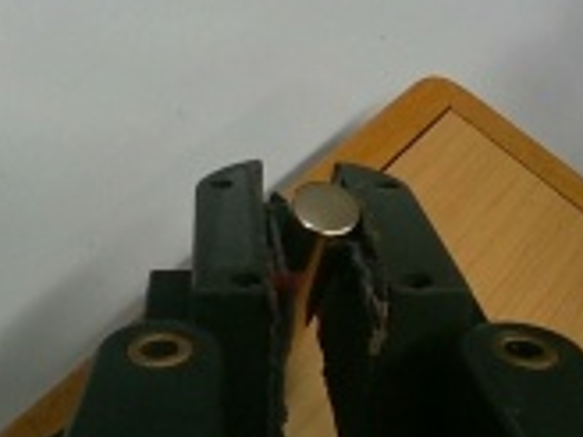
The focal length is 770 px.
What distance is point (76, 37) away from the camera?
169 millimetres

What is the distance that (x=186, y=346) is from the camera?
0.231ft

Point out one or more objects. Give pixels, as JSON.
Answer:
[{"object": "small round metal pin", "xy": [325, 207]}]

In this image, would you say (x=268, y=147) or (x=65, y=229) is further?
(x=268, y=147)

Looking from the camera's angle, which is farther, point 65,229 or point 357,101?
point 357,101

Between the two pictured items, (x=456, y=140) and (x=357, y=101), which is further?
(x=357, y=101)

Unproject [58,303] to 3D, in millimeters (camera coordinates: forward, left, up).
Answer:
(132, 41, -15)

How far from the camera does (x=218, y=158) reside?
0.16 metres

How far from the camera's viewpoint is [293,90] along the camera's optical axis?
0.594 ft

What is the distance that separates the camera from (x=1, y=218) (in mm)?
138

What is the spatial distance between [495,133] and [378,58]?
46mm

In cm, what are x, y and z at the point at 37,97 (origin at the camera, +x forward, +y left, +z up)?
(15.6, 5.3, 2.5)

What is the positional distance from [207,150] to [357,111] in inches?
1.61

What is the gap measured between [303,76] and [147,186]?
0.05 m

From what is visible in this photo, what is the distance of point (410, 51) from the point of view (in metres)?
0.20

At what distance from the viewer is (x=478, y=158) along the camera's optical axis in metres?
0.16

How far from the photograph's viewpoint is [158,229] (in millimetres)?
148

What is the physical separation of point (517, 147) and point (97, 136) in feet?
0.28
